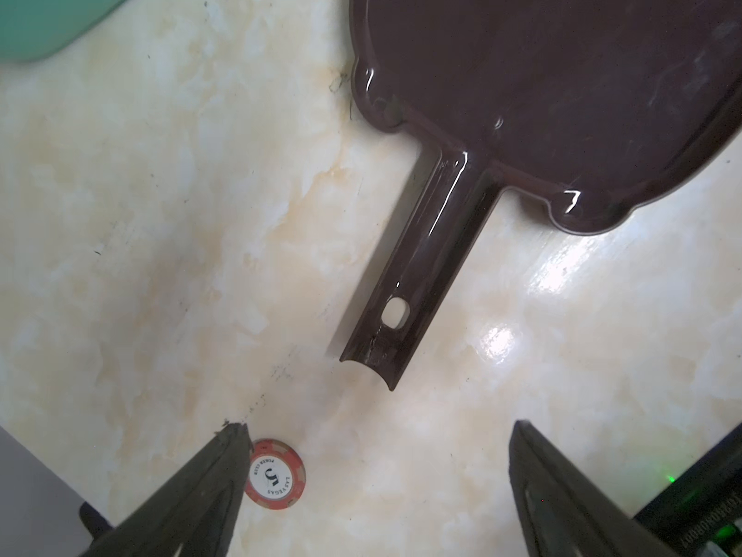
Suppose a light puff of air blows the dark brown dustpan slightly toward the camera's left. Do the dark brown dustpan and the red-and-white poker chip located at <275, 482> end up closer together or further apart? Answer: closer together
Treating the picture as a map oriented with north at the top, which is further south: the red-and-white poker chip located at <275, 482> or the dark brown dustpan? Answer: the red-and-white poker chip
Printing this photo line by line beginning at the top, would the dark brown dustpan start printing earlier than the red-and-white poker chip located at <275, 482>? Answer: yes
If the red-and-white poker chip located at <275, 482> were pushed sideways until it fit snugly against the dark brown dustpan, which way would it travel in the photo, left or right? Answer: right
